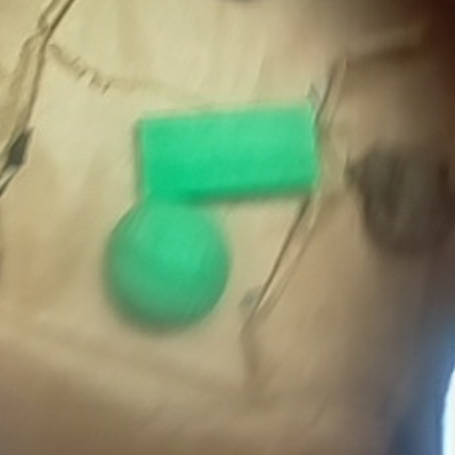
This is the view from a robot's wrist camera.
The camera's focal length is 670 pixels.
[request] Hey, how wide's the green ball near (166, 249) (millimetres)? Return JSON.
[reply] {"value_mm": 39}
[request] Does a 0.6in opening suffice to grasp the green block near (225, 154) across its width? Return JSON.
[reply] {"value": false}
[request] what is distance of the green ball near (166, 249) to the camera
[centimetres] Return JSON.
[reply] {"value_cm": 20}
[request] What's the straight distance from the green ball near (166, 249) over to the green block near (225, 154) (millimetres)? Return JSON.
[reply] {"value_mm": 45}
